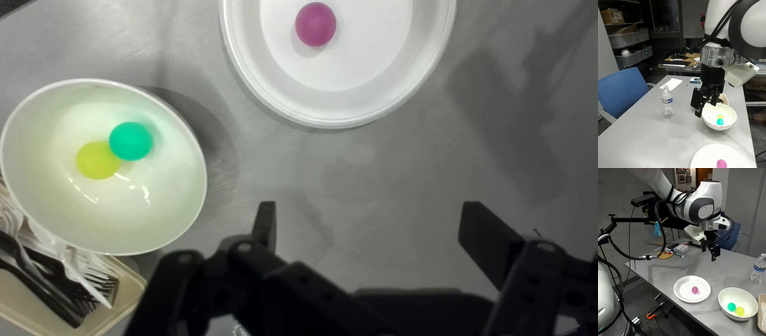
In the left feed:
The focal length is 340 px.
**Question:** Looking at the picture, what's the actual width of the yellow ball near 96,161? (Unit: m) Digits only.
**Answer:** 0.035

**Question:** How far apart, point to point, are the bowl near 112,224 and the plate near 337,110? (Unit: m) Digits only.
**Answer:** 0.269

**Question:** For the purple ball near 315,24 and the bowl near 112,224, which is farther from the camera?
**Answer:** bowl

